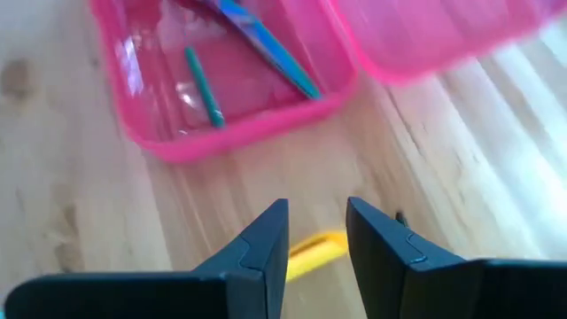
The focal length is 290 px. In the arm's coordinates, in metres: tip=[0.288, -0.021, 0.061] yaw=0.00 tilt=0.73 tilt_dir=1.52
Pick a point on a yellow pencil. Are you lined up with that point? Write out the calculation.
Yellow pencil: pixel (312, 252)
Going straight down, the gripper lands at: (300, 235)
Error right in the image ≈ 0.006 m
Error up in the image ≈ -0.011 m
Image right, in the arm's axes = (cos(yaw), sin(yaw)) = (cos(0.00), sin(0.00)) = (1.000, 0.000)
Image up, in the arm's axes = (-sin(yaw), cos(yaw)) = (0.000, 1.000)
Move = error right × image right + error up × image up = 0.006 × (1.000, 0.000) + (-0.011) × (0.000, 1.000) = (0.006, -0.011) m
New position = tip + move = (0.288, -0.021) + (0.006, -0.011) = (0.294, -0.032) m
Length of the move = √(0.006² + (-0.011)²) = 0.013 m
Lined up (within 0.02 m)? 0.013 < 0.02, so yes
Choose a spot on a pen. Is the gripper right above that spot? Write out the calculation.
Pen: pixel (203, 86)
Going straight down, the gripper lands at: (300, 235)
Error right in the image ≈ -0.067 m
Error up in the image ≈ 0.098 m
Image right, in the arm's axes = (cos(yaw), sin(yaw)) = (cos(0.00), sin(0.00)) = (1.000, 0.000)
Image up, in the arm's axes = (-sin(yaw), cos(yaw)) = (0.000, 1.000)
Move = error right × image right + error up × image up = -0.067 × (1.000, 0.000) + 0.098 × (0.000, 1.000) = (-0.067, 0.098) m
New position = tip + move = (0.288, -0.021) + (-0.067, 0.098) = (0.221, 0.077) m
Length of the move = √((-0.067)² + 0.098²) = 0.119 m
Lined up (within 0.02 m)? 0.119 ≥ 0.02, so no
